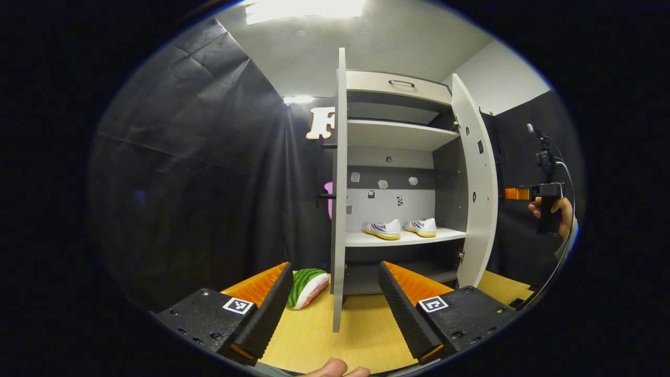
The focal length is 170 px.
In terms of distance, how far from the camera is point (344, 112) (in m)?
0.25

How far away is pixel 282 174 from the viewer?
1056 millimetres

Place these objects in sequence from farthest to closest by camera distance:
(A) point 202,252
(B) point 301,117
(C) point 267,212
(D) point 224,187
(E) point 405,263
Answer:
1. (B) point 301,117
2. (C) point 267,212
3. (E) point 405,263
4. (D) point 224,187
5. (A) point 202,252

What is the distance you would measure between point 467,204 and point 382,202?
1.330 feet

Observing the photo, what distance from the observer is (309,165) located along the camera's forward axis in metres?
1.06

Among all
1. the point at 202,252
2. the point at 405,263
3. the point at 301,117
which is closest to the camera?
the point at 202,252

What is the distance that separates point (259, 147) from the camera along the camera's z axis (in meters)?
0.83

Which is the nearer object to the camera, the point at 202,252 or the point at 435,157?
the point at 202,252

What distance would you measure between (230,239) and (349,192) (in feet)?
1.94

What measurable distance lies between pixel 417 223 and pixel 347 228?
334 millimetres

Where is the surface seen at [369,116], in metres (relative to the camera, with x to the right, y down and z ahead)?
(0.179, -0.428, 0.768)

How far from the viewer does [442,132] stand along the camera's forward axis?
0.54 meters

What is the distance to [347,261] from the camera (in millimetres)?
738

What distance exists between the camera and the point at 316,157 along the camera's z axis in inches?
41.93

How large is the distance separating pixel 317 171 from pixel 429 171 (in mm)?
670

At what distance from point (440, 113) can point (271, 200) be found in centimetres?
108.4

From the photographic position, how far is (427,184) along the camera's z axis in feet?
2.56

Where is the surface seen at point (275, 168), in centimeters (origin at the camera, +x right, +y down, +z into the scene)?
(-37.6, -15.3, 100.9)

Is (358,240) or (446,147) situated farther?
(446,147)

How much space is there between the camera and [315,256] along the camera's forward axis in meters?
1.01

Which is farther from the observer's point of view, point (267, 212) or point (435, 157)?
point (267, 212)

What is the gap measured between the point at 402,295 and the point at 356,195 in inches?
28.18

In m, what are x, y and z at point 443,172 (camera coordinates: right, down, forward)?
(0.530, -0.097, 0.683)
